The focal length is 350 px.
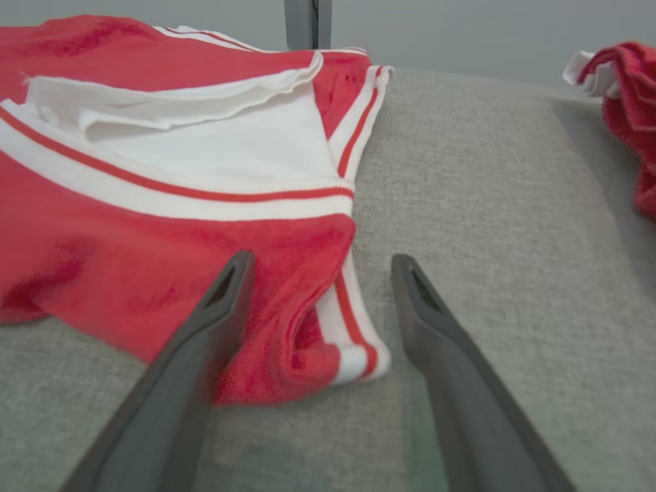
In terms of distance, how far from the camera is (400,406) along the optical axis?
8.6 cm

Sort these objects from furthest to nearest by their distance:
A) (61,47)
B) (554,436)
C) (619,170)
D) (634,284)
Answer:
1. (61,47)
2. (619,170)
3. (634,284)
4. (554,436)

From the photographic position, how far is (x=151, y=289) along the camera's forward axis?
3.85 inches

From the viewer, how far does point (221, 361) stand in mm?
80

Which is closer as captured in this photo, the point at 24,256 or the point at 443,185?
the point at 24,256

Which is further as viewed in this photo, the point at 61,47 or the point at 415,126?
the point at 61,47

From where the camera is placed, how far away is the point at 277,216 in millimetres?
112

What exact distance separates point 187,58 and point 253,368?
18.9cm

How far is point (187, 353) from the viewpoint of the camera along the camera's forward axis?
0.235 feet

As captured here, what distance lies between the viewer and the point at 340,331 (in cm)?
9.2

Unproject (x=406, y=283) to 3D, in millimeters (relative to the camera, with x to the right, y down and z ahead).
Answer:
(21, 10, 93)

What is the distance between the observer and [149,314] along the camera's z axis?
95mm

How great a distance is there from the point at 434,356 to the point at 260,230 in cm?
6.2

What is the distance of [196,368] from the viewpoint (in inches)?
2.73

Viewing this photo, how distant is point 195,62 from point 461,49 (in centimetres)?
39.5

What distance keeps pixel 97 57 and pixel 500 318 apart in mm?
245

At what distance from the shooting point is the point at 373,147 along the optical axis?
156mm

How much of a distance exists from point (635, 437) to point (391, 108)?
16.1 cm

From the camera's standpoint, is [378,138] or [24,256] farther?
[378,138]

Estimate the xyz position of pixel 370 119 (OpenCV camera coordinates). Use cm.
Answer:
(1.9, -5.6, 15.3)

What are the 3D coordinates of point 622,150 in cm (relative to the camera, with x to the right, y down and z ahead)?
(14.4, -4.6, 16.6)

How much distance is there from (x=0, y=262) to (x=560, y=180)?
20.4 centimetres

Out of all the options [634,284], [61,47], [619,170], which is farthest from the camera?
[61,47]
